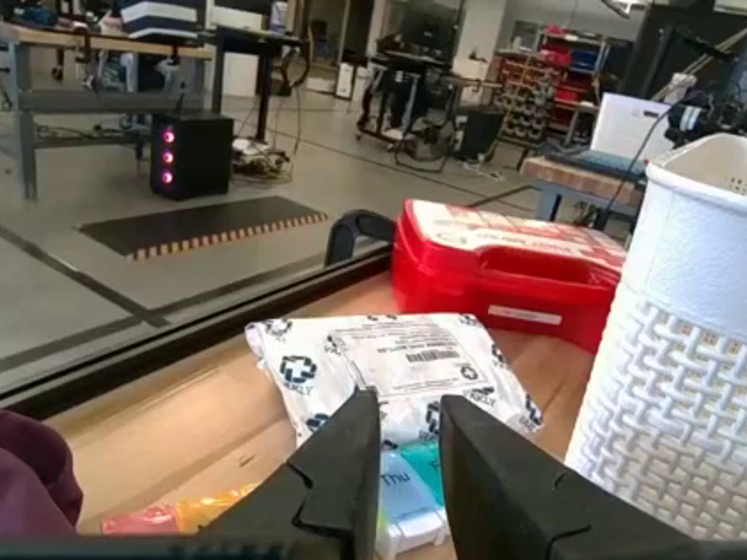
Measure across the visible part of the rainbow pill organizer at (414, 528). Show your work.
Real size ~ 5.8 cm
Opposite edges: (400, 449), (413, 549)
Size in the image = sqrt((413 - 400)**2 + (549 - 449)**2) = 101 px
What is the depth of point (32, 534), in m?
0.196
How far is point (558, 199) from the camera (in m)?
1.750
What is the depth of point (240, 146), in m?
4.546
